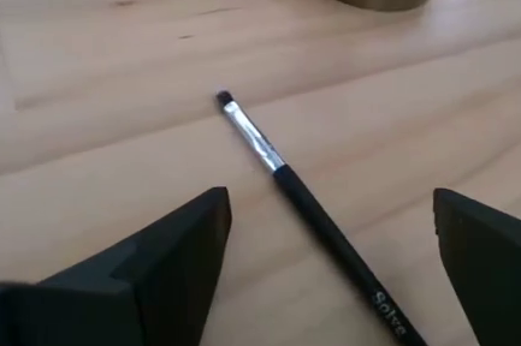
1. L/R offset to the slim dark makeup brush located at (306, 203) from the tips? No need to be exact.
7 mm left.
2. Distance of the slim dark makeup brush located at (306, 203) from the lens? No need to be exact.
About 109 mm.
